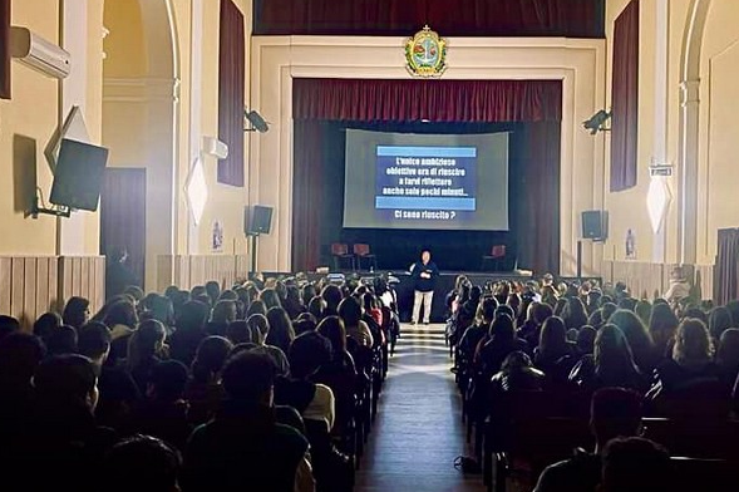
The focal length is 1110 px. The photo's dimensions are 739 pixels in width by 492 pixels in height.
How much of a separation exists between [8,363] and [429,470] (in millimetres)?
3781

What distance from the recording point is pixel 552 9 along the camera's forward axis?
19.9 m

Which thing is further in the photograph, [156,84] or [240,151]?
[240,151]

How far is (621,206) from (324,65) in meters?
5.92

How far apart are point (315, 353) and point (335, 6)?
1445cm

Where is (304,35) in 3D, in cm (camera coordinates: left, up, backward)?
(117, 377, -2004)

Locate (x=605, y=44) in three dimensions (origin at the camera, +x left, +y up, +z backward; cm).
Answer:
(-423, 361, -1987)

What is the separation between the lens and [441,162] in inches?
874

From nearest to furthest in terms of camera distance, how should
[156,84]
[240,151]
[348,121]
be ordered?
1. [156,84]
2. [240,151]
3. [348,121]

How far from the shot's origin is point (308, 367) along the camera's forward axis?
6296 mm

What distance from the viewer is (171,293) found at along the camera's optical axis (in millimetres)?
11006

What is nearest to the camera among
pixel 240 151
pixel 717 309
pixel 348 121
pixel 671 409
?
pixel 671 409

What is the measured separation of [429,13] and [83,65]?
10.2 meters

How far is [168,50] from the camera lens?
14.7 metres

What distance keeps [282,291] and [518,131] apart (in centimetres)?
1232

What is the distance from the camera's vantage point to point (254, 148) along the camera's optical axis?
20342mm

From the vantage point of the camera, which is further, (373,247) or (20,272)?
(373,247)

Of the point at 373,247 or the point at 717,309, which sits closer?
the point at 717,309

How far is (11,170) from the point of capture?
9.33 metres

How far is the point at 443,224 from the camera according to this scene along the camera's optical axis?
2195 centimetres

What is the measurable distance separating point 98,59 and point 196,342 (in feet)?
18.9

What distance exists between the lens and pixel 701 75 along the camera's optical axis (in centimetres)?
1473

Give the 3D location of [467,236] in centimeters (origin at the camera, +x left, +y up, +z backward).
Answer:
(-212, 20, -2410)
